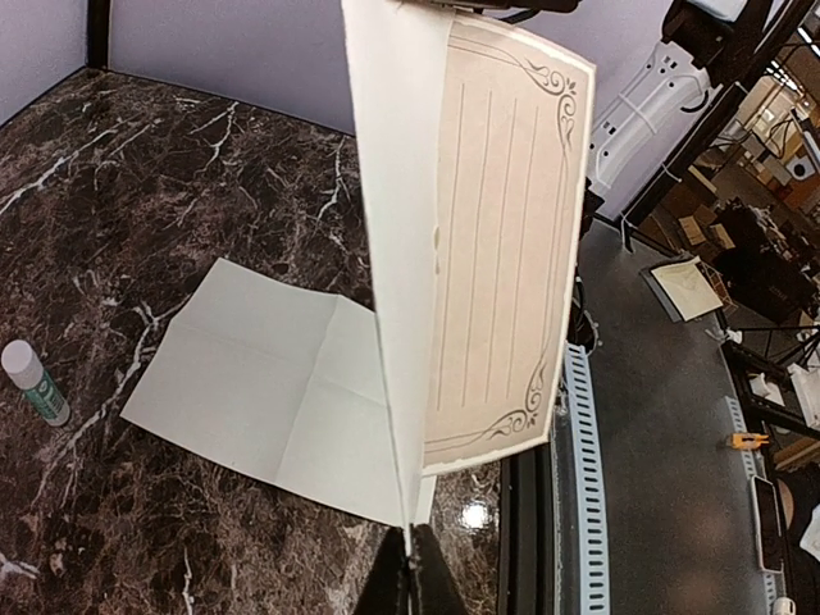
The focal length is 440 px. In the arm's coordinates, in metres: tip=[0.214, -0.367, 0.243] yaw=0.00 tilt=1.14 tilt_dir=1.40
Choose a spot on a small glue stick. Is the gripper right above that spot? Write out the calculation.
Small glue stick: pixel (21, 364)
Where the gripper would land: (291, 585)
Gap right in the picture ≈ -0.194 m
Gap up in the picture ≈ 0.082 m
Picture right, in the arm's axes = (cos(yaw), sin(yaw)) = (cos(0.00), sin(0.00)) = (1.000, 0.000)
Picture up, in the arm's axes = (-sin(yaw), cos(yaw)) = (0.000, 1.000)
Move = gap right × picture right + gap up × picture up = -0.194 × (1.000, 0.000) + 0.082 × (0.000, 1.000) = (-0.194, 0.082) m
New position = tip + move = (0.214, -0.367) + (-0.194, 0.082) = (0.020, -0.285) m
Distance to move = √((-0.194)² + 0.082²) = 0.211 m
Lined up (within 0.02 m)? 0.211 ≥ 0.02, so no
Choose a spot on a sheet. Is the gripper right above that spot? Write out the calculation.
Sheet: pixel (263, 383)
Where the gripper would land: (291, 585)
Gap right in the picture ≈ -0.039 m
Gap up in the picture ≈ 0.155 m
Picture right, in the arm's axes = (cos(yaw), sin(yaw)) = (cos(0.00), sin(0.00)) = (1.000, 0.000)
Picture up, in the arm's axes = (-sin(yaw), cos(yaw)) = (0.000, 1.000)
Move = gap right × picture right + gap up × picture up = -0.039 × (1.000, 0.000) + 0.155 × (0.000, 1.000) = (-0.039, 0.155) m
New position = tip + move = (0.214, -0.367) + (-0.039, 0.155) = (0.175, -0.212) m
Distance to move = √((-0.039)² + 0.155²) = 0.160 m
Lined up (within 0.02 m)? 0.160 ≥ 0.02, so no
